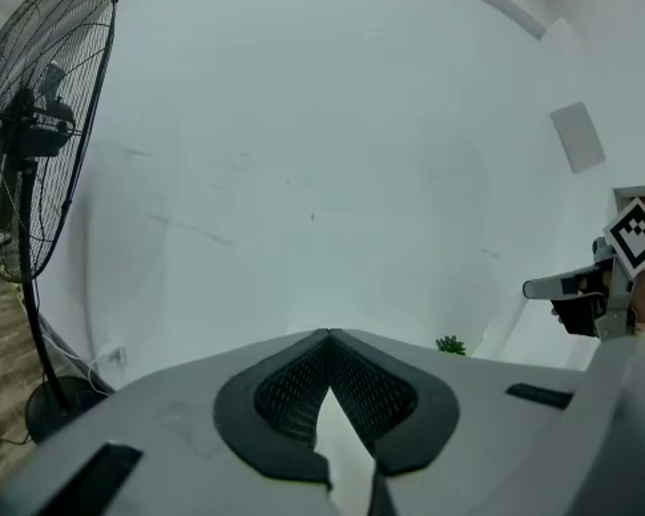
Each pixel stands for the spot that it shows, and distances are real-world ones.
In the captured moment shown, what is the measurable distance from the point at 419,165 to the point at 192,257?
0.567 meters

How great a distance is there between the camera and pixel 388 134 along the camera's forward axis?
1.255ft

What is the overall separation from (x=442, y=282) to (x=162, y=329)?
2.397ft

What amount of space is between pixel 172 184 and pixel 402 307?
623mm

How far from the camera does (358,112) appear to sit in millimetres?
373

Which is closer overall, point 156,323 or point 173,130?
point 173,130

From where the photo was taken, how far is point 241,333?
0.456m

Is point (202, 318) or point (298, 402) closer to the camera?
point (298, 402)

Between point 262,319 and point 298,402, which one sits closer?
point 298,402

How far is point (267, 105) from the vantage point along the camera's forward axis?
1.212ft

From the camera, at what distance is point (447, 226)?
41.8 centimetres

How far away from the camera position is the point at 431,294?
44.4 cm

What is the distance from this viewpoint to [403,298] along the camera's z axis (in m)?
0.445

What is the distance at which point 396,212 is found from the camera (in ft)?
1.353

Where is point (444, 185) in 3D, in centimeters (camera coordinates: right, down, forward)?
(28.4, -16.2, 40.1)

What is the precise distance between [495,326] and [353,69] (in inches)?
30.73

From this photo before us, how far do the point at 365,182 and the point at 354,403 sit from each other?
0.396 meters

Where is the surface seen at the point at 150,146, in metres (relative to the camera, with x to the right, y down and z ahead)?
(-0.452, -0.277, 0.378)

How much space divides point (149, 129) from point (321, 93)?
0.466 metres

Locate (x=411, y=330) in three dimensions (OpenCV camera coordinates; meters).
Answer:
(0.214, 0.180, 0.458)

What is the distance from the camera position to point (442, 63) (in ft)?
1.115
